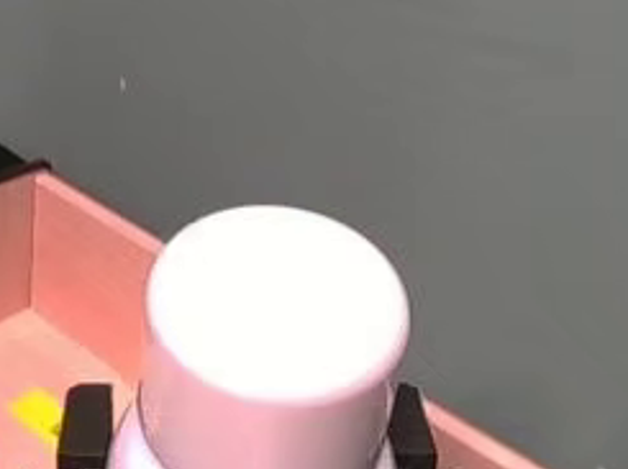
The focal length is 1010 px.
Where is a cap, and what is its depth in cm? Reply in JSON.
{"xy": [267, 370], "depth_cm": 11.7}
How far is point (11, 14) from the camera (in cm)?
60.4
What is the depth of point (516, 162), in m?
0.398
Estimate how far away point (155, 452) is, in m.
0.131
